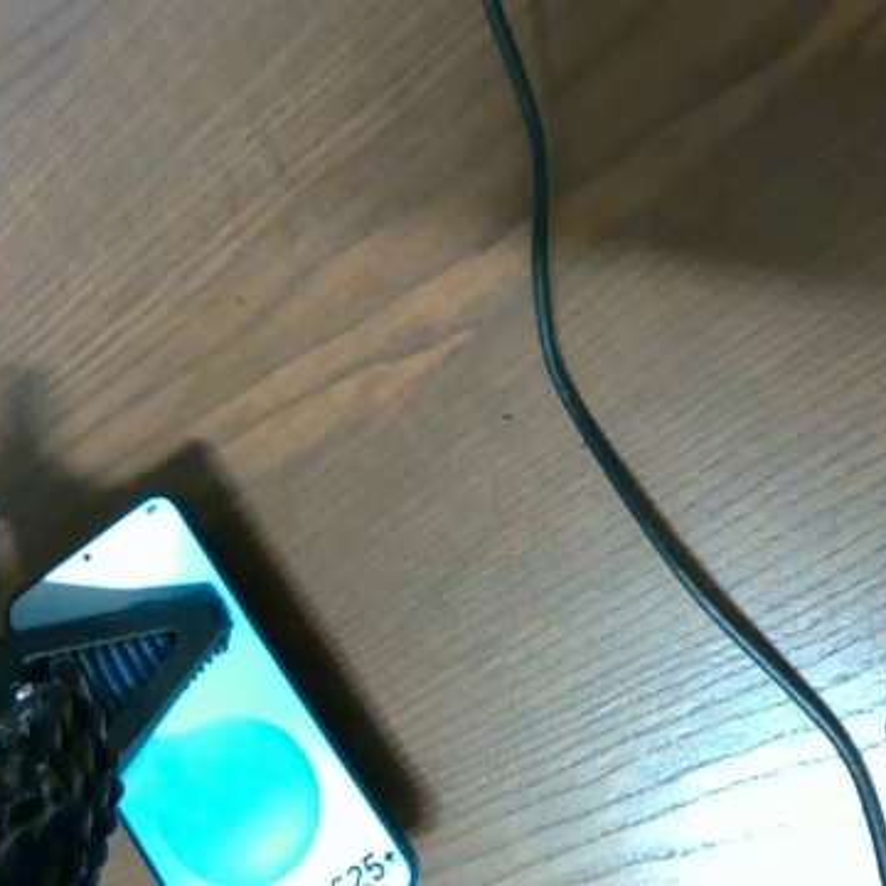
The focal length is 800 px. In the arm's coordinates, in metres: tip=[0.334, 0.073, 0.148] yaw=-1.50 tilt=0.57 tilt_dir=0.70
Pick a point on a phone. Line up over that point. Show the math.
Phone: at (249, 813)
Going straight down, the gripper lands at: (662, 568)
Offset right in the picture ≈ -0.139 m
Offset up in the picture ≈ -0.091 m
Picture right, in the arm's axes = (cos(yaw), sin(yaw)) = (cos(-1.50), sin(-1.50)) = (0.071, -0.997)
Picture up, in the arm's axes = (-sin(yaw), cos(yaw)) = (0.997, 0.071)
Move = offset right × picture right + offset up × picture up = -0.139 × (0.071, -0.997) + (-0.091) × (0.997, 0.071) = (-0.101, 0.132) m
New position = tip + move = (0.334, 0.073) + (-0.101, 0.132) = (0.233, 0.205) m
Length of the move = √((-0.101)² + 0.132²) = 0.166 m
Lined up before moving (within 0.02 m)? 0.166 ≥ 0.02, so no
